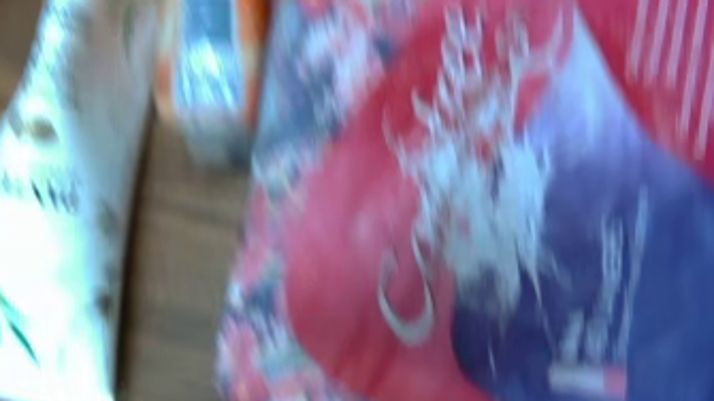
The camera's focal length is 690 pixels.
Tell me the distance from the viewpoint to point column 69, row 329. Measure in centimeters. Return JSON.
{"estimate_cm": 19}
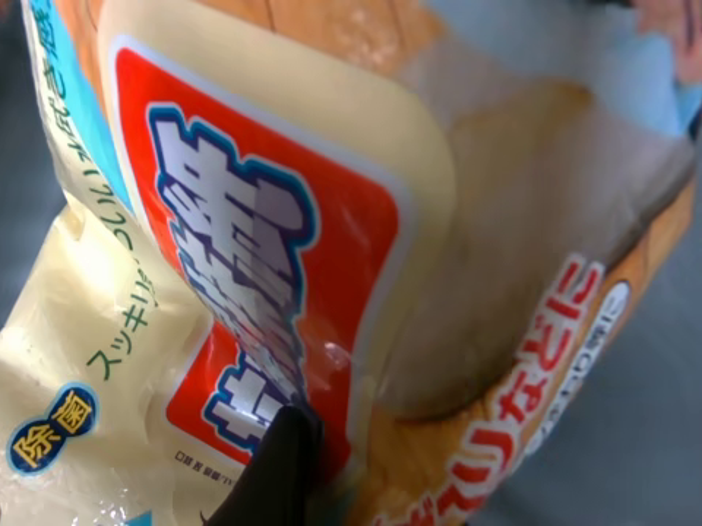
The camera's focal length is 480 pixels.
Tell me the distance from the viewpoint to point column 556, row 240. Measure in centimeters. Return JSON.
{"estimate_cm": 8}
